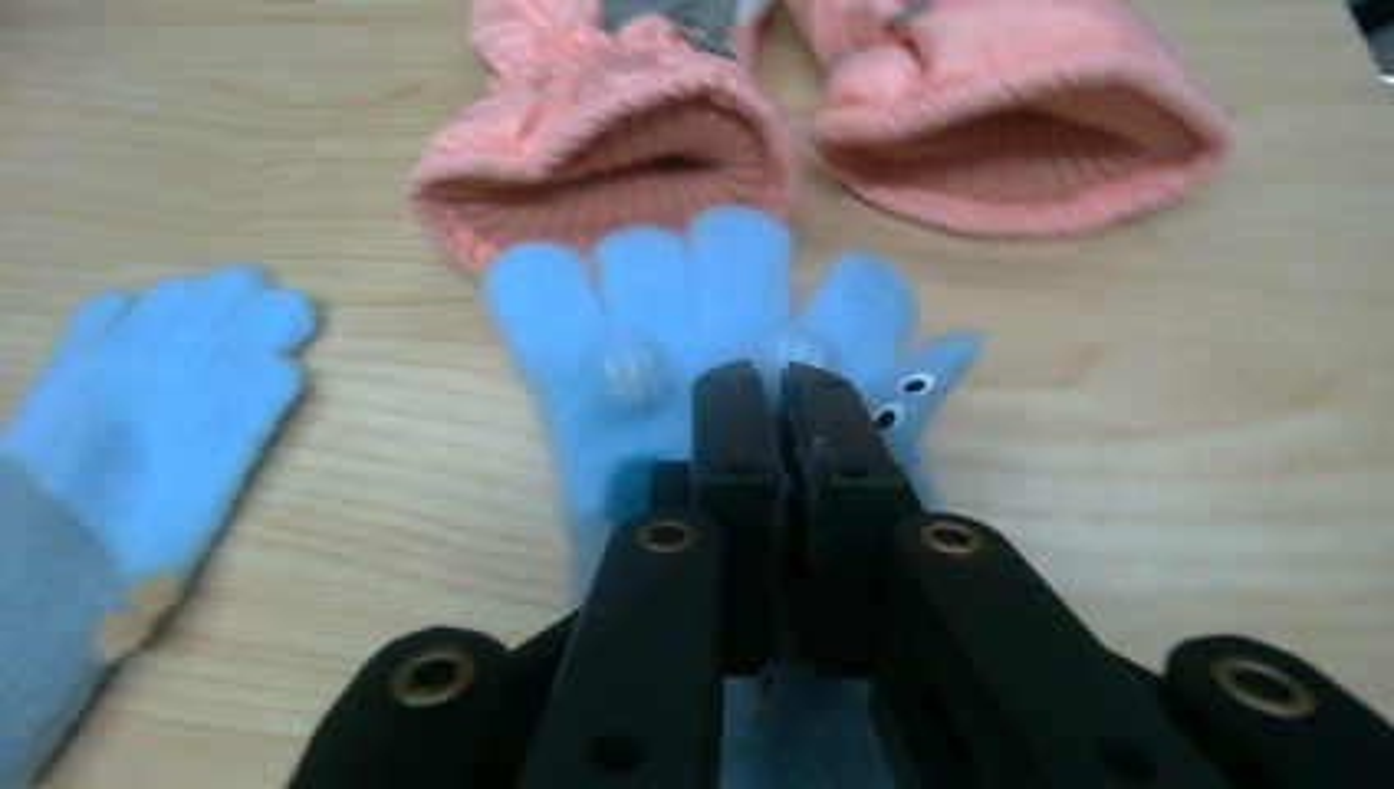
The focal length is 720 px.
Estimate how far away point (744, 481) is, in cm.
7.2
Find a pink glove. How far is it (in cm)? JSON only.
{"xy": [1027, 152], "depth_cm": 19.1}
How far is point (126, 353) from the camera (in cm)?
19.4
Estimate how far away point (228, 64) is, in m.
0.286
